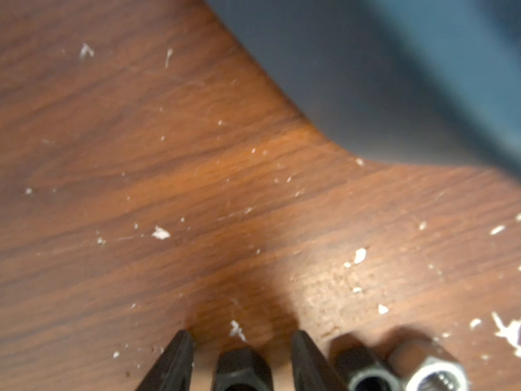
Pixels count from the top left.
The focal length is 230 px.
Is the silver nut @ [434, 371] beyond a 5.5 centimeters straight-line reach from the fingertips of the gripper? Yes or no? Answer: Yes.
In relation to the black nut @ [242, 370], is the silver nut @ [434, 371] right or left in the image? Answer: right
